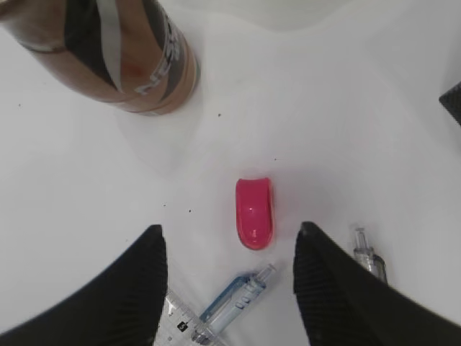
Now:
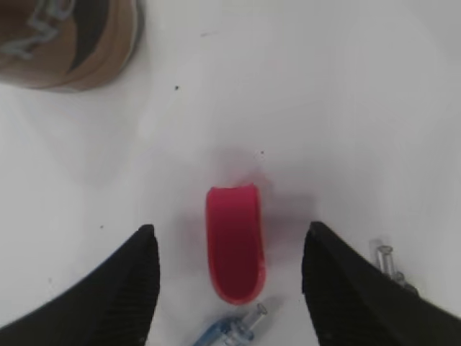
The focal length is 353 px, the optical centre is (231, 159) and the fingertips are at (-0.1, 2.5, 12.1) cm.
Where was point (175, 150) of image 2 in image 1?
[216, 154]
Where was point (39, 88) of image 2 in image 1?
[136, 112]
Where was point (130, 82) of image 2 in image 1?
[189, 110]
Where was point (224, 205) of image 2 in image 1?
[247, 191]
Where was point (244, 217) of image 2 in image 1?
[260, 200]
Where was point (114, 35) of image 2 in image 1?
[184, 82]
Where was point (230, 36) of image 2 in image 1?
[256, 80]
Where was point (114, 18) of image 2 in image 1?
[185, 74]
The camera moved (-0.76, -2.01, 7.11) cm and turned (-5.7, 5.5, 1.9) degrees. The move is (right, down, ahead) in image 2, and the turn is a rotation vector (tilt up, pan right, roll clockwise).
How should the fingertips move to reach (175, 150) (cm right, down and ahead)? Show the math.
In image 1: (216, 154)
Lens distortion: small
Without the rotation = (216, 154) rotated by (5.7, -5.5, -1.9) degrees = (181, 120)
Parallax in y = 120 - 150 = -30 px
Pixels from centre = 120 - 159 = -39 px
Depth = (focal length * move down - pixels from centre * move ahead) / parallax = (353 * (-2.01) - (-39) * 7.11) / (-30) = (-709.53 - (-277.29)) / (-30) = -432.24 / (-30) = 14.4 cm
Right of the camera = (x - centre x) * depth / focal length = (175 - 231) * 14.4 / 353 = -2.3 cm
Down from the camera = (y - centre y) * depth / focal length = (150 - 159) * 14.4 / 353 = -0.4 cm
From the fingertips = (right, down, depth) - fingertips = (-2.3, -0.4, 14.4) - (-0.1, 2.5, 12.1) = (-2.2, -2.9, 2.3) cm
Between the fingers? no
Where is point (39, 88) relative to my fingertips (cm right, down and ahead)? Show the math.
In image 1: (136, 112)
Lens distortion: small
Without the rotation = (136, 112) rotated by (5.7, -5.5, -1.9) degrees = (94, 77)
Parallax in x = 94 - 39 = 55 px
Pixels from centre = 94 - 231 = -137 px
Depth = (focal length * move right - pixels from centre * move ahead) / parallax = (353 * (-0.76) - (-137) * 7.11) / 55 = (-268.28 - (-974.07)) / 55 = 705.79 / 55 = 12.8 cm
Right of the camera = (x - centre x) * depth / focal length = (39 - 231) * 12.8 / 353 = -7.0 cm
Down from the camera = (y - centre y) * depth / focal length = (88 - 159) * 12.8 / 353 = -2.6 cm
From the fingertips = (right, down, depth) - fingertips = (-7.0, -2.6, 12.8) - (-0.1, 2.5, 12.1) = (-6.9, -5.1, 0.7) cm
Between the fingers? no
